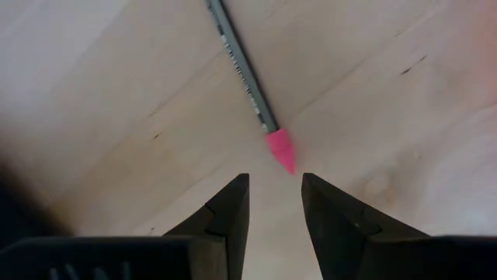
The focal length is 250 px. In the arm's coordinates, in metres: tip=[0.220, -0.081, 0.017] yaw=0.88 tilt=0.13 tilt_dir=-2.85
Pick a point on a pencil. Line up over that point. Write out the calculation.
Pencil: at (242, 70)
Where the gripper would land: (275, 160)
Gap right in the picture ≈ -0.017 m
Gap up in the picture ≈ 0.049 m
Picture right, in the arm's axes = (cos(yaw), sin(yaw)) = (cos(0.88), sin(0.88)) = (0.637, 0.771)
Picture up, in the arm's axes = (-sin(yaw), cos(yaw)) = (-0.771, 0.637)
Move = gap right × picture right + gap up × picture up = -0.017 × (0.637, 0.771) + 0.049 × (-0.771, 0.637) = (-0.049, 0.018) m
Goal = tip + move = (0.220, -0.081) + (-0.049, 0.018) = (0.171, -0.063) m
Length of the move = √((-0.049)² + 0.018²) = 0.052 m
Lined up before moving (within 0.02 m)? 0.052 ≥ 0.02, so no
